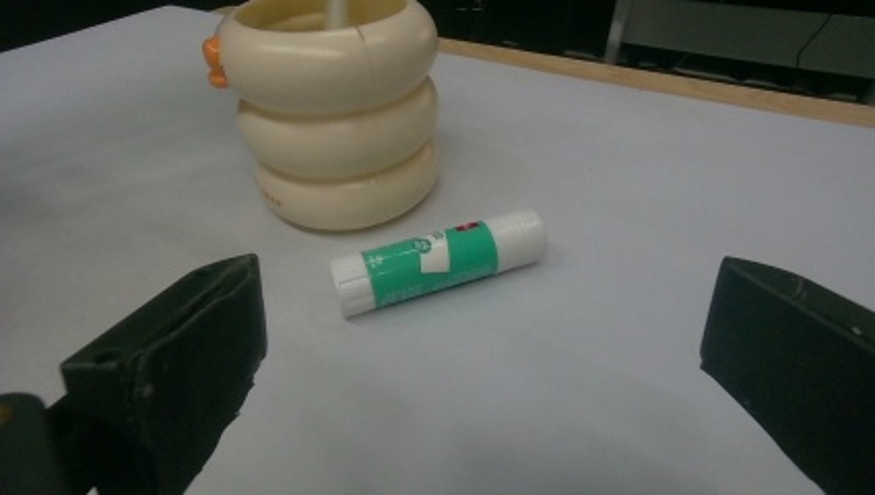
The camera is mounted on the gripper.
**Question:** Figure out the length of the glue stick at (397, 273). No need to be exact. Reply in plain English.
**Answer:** About 10 cm.

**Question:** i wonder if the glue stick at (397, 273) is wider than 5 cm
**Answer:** no

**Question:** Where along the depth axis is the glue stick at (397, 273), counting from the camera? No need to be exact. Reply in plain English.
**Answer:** The depth is 19 cm.

